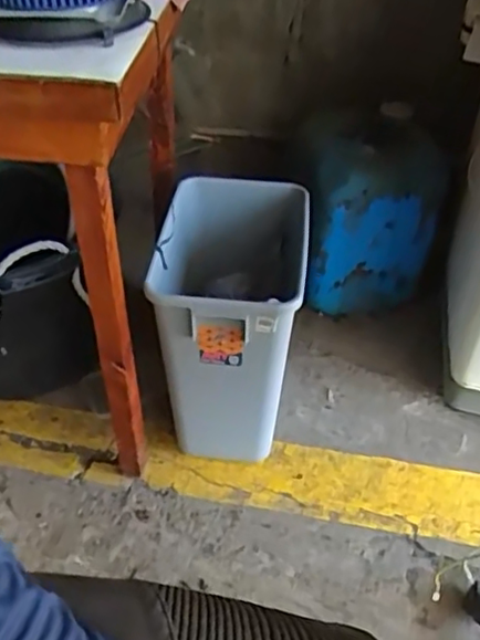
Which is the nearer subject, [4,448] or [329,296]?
[4,448]

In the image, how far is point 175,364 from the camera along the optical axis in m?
1.026

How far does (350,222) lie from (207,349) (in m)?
0.477

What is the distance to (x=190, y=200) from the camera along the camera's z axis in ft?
3.950

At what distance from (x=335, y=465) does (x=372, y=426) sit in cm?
12.2

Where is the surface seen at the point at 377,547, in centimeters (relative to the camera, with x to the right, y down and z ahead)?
(22.5, 37.2, 108.3)

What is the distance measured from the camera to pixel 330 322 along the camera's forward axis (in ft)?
4.914

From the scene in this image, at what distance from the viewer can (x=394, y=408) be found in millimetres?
1326

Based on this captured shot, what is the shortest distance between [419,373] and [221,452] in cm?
50.2

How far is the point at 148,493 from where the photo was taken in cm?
115.5

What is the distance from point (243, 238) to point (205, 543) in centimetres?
54.2

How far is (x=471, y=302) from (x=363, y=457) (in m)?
0.336

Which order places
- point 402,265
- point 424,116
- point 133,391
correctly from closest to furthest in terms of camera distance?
1. point 133,391
2. point 402,265
3. point 424,116

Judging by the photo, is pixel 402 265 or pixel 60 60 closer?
pixel 60 60

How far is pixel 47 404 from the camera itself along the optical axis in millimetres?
1305

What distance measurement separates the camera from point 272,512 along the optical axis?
113.2cm

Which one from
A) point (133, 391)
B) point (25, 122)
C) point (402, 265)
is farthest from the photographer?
point (402, 265)

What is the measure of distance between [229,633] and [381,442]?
823 millimetres

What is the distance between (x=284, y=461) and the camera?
1.206 meters

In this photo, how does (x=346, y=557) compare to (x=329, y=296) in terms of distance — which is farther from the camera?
(x=329, y=296)

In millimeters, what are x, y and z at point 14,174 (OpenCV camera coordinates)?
(-431, -279, 1275)

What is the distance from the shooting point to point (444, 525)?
1.112 metres

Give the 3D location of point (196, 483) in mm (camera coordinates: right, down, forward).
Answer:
(-78, 291, 1179)
